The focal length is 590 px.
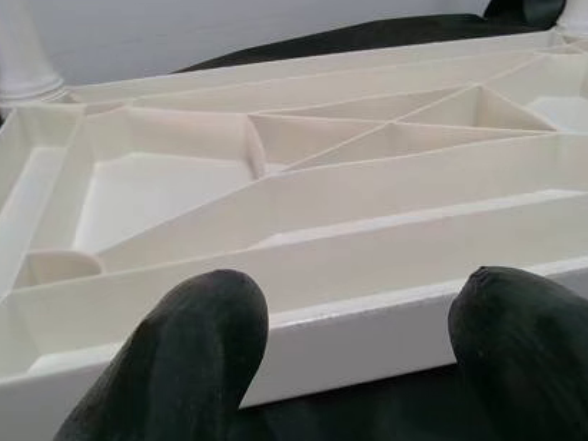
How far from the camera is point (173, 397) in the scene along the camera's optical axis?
0.211 feet

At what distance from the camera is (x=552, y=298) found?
77 millimetres

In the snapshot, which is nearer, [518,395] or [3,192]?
[518,395]

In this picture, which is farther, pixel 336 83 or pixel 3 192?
pixel 336 83

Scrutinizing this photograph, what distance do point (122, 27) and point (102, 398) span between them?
1.748 feet

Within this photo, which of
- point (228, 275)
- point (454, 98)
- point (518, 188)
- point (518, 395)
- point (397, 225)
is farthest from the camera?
point (454, 98)

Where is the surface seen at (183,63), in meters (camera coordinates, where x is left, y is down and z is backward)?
(0.105, -0.148, -0.575)

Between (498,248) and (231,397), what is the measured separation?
0.139m

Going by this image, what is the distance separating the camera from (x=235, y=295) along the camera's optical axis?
0.093 meters

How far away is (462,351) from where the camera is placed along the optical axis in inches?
3.67

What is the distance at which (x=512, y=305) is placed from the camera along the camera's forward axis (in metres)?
0.081

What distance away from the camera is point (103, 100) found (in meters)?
0.356

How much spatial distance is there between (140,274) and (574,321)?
5.33 inches

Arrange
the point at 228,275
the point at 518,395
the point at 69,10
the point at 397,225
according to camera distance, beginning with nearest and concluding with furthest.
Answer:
1. the point at 518,395
2. the point at 228,275
3. the point at 397,225
4. the point at 69,10

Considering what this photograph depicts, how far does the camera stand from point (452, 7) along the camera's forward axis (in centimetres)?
66.4

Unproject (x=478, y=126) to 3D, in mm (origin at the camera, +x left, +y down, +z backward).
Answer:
(-108, -54, -343)

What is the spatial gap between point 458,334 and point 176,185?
22.3 centimetres

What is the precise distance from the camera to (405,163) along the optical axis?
24.5 cm

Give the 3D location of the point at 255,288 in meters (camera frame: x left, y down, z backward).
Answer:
(0.007, 0.012, -0.101)

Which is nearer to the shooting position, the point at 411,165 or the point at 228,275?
the point at 228,275

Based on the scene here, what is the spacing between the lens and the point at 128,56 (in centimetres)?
55.3

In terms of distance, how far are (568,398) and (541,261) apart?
144 millimetres

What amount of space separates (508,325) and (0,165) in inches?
10.99
